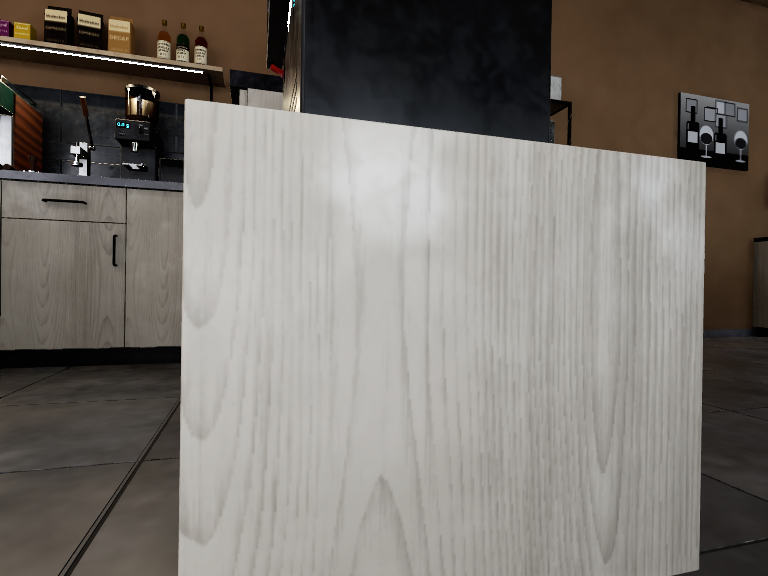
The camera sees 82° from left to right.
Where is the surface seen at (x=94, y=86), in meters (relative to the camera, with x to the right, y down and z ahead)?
(-1.683, -1.172, 2.561)

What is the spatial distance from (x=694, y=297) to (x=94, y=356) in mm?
2429

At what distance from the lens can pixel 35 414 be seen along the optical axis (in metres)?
1.34

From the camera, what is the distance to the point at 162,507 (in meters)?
0.80

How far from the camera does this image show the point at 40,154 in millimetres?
2448

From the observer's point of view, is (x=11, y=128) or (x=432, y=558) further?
(x=11, y=128)

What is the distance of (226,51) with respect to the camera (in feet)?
9.05

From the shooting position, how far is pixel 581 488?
0.45 metres

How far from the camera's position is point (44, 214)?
202.2 cm

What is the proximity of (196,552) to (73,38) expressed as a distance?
3.07 m

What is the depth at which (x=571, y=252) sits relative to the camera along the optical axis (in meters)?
0.45

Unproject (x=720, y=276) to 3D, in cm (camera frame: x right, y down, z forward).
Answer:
(299.6, -10.2, 392.1)

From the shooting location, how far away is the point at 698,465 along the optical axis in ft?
1.62

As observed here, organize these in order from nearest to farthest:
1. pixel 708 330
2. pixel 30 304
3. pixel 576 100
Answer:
pixel 30 304
pixel 576 100
pixel 708 330

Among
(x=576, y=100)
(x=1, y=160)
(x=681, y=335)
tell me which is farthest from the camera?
(x=576, y=100)

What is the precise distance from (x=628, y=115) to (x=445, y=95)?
3773 millimetres

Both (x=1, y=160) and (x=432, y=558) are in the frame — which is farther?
(x=1, y=160)

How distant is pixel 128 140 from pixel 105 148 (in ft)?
1.28

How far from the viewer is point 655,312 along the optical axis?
0.47 meters

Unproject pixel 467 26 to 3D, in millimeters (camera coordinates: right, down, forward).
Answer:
(115, -361, 609)

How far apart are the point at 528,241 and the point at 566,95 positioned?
3.60 meters

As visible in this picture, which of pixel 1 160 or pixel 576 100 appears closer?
pixel 1 160

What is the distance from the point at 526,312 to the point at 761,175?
198.23 inches
